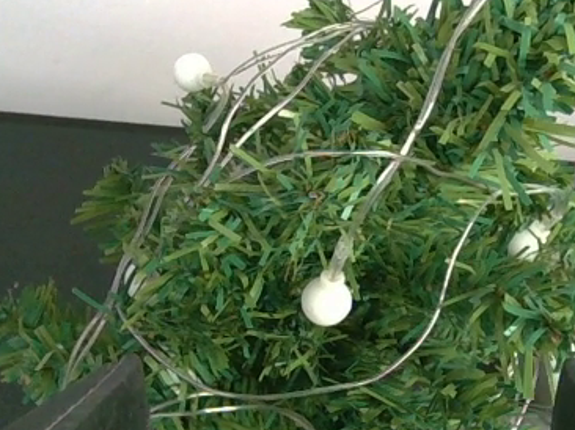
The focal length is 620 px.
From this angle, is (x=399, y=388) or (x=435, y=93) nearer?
(x=435, y=93)

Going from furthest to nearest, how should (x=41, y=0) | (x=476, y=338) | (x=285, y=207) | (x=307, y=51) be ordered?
(x=41, y=0) > (x=307, y=51) > (x=476, y=338) > (x=285, y=207)

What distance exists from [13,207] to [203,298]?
420mm

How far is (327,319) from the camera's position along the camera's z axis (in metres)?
0.188

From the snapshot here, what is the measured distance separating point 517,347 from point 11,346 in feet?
0.745

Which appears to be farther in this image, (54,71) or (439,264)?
(54,71)

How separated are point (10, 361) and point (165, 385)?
0.132 meters

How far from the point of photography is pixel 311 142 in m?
0.161

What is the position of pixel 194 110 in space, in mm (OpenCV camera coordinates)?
(-39, -44, 263)

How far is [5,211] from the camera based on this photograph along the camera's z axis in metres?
0.542

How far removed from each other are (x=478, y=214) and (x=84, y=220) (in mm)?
175

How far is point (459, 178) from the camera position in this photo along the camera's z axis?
175 mm

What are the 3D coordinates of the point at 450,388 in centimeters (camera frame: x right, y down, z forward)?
(5.0, 5.4, 18.9)

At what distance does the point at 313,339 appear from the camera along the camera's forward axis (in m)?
0.212

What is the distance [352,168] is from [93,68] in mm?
528

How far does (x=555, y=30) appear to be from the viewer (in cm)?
15.8

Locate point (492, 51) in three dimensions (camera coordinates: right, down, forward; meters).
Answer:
(0.055, -0.044, 0.160)

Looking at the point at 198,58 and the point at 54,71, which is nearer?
the point at 198,58

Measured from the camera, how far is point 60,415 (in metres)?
0.077

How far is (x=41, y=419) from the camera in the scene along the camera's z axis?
7.6 cm

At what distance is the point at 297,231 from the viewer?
0.160 meters

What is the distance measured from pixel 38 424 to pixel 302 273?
0.432 feet

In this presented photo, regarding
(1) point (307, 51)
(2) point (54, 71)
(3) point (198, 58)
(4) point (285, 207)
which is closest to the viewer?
(4) point (285, 207)
